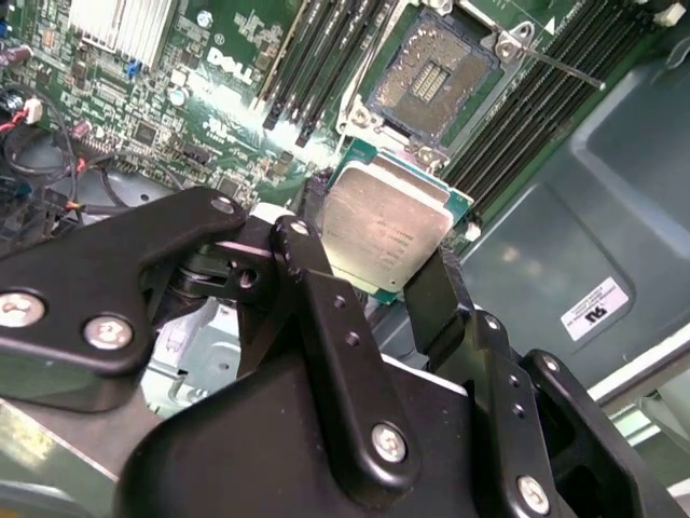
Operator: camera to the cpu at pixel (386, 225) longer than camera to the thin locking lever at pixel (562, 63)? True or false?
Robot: false
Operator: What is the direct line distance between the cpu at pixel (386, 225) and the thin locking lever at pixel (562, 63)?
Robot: 16.4 cm
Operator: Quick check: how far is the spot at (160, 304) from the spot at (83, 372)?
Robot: 4.3 cm
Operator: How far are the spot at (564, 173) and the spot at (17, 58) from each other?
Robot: 31.3 cm
